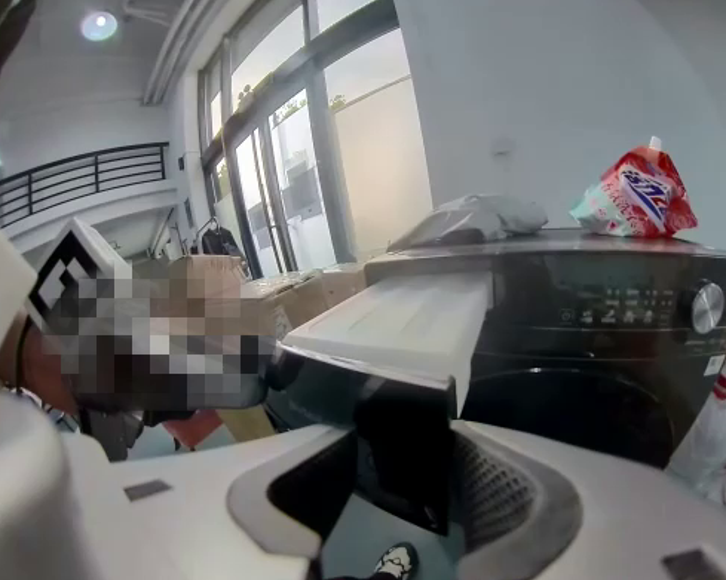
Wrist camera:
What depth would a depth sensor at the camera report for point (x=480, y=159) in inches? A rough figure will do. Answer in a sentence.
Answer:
Its depth is about 36in.
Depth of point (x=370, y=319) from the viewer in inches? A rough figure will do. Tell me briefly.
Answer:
Roughly 7in from the viewpoint.
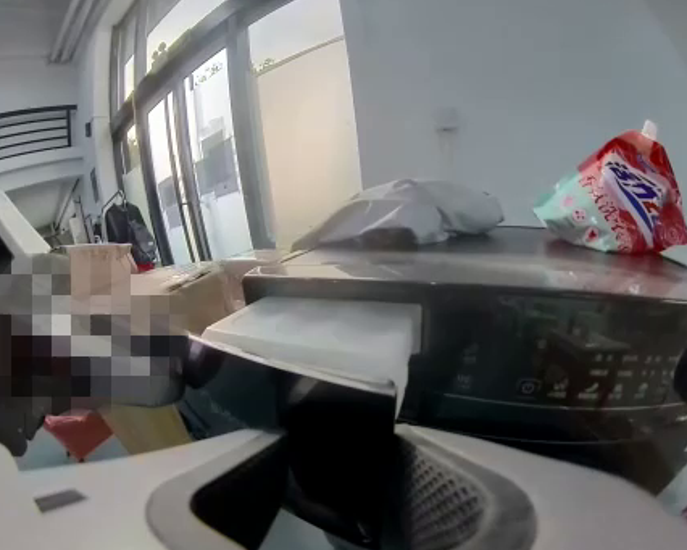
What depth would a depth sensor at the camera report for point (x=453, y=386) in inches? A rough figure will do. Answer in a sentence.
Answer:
Its depth is about 7in.
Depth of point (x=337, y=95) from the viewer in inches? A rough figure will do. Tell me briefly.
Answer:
Roughly 51in from the viewpoint.
